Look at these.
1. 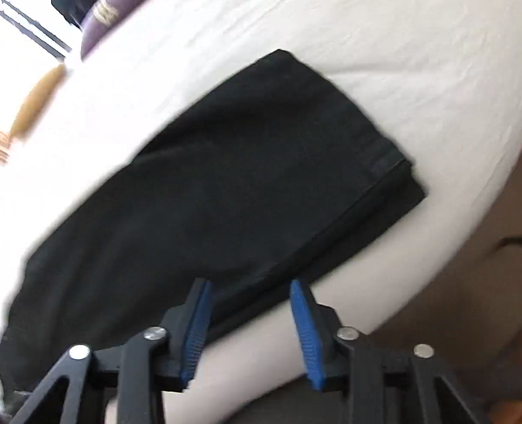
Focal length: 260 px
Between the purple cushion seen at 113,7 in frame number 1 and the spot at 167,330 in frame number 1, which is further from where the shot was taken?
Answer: That would be the purple cushion seen at 113,7 in frame number 1.
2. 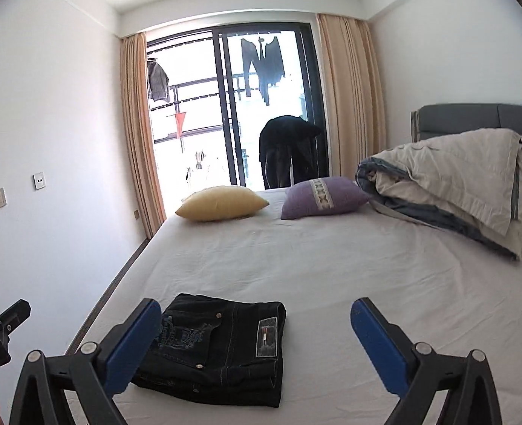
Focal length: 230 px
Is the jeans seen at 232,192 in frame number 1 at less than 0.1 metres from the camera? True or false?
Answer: false
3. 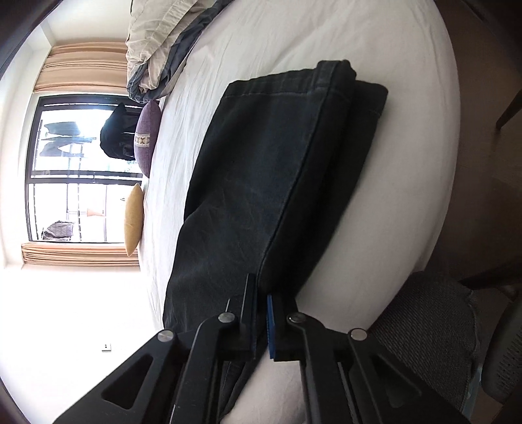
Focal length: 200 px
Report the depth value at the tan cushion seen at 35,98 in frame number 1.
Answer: Roughly 0.685 metres from the viewpoint.
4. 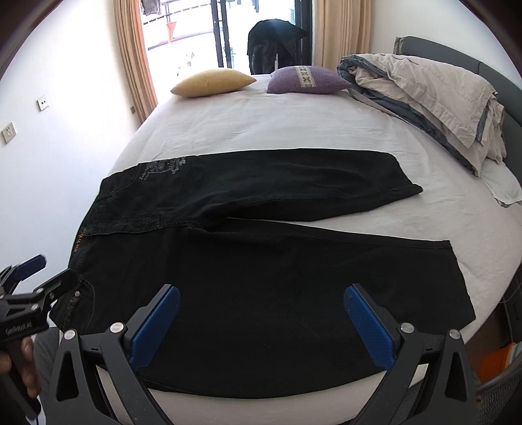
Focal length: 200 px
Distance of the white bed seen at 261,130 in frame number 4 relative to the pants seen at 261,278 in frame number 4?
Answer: Roughly 0.441 metres in a straight line.
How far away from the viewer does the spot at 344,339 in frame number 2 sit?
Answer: 0.374 metres or so.
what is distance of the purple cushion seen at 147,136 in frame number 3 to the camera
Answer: Estimated at 0.842 metres.
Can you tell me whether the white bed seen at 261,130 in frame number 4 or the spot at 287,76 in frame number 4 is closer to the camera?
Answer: That would be the white bed seen at 261,130 in frame number 4.
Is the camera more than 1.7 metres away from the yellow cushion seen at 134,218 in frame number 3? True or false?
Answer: false
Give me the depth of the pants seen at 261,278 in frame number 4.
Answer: Depth: 0.256 metres.
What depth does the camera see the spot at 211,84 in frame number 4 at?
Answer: That's 0.782 metres.
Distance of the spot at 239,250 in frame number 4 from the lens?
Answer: Estimated at 0.275 metres.
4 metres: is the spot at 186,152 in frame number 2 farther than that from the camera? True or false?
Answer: false
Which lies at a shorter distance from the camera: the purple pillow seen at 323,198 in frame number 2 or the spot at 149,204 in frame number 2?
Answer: The nearer one is the purple pillow seen at 323,198 in frame number 2.
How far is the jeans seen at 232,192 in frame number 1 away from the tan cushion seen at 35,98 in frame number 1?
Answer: Approximately 1.079 metres.
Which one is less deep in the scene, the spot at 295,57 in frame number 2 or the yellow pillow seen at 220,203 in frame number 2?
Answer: The nearer one is the yellow pillow seen at 220,203 in frame number 2.
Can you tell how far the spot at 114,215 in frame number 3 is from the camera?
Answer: Close to 2.953 metres.
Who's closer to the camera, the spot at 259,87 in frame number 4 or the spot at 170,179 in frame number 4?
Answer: The spot at 170,179 in frame number 4 is closer.
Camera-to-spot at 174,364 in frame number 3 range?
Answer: Estimated at 0.055 metres.
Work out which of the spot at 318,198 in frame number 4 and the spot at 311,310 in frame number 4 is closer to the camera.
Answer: The spot at 311,310 in frame number 4 is the nearer one.
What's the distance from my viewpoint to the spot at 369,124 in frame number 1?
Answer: About 0.171 metres from the camera.
